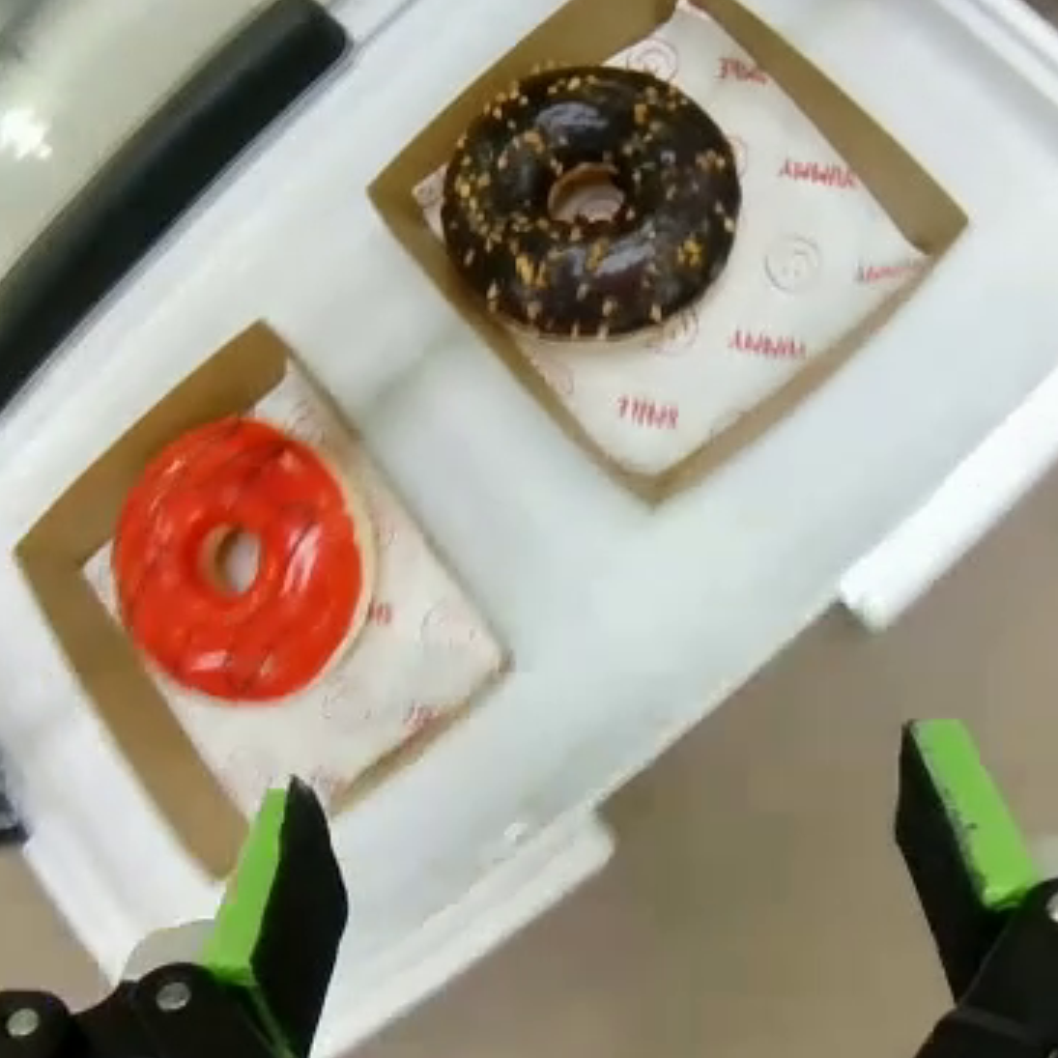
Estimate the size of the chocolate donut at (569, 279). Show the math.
True size ~ 8.9 cm
Edges: (442, 202), (737, 202)
Size in pixels = 737 - 442 = 295 px
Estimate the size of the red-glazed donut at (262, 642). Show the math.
True size ~ 8.6 cm
Edges: (147, 470), (334, 657)
Size in pixels = sqrt((334 - 147)**2 + (657 - 470)**2) = 264 px
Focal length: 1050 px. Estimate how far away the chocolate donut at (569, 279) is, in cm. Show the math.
Depth = focal length * true size / size in pixels = 1050 * 8.9 / 295 = 31.7 cm
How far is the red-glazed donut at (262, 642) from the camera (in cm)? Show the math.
Depth = focal length * true size / size in pixels = 1050 * 8.6 / 264 = 34.2 cm
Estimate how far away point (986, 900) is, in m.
0.105
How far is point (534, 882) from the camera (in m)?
0.295
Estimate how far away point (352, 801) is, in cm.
32.8
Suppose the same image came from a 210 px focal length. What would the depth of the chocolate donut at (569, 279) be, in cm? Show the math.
Depth = focal length * true size / size in pixels = 210 * 8.9 / 295 = 6.3 cm
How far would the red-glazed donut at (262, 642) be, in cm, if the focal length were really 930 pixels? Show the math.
Depth = focal length * true size / size in pixels = 930 * 8.6 / 264 = 30.3 cm
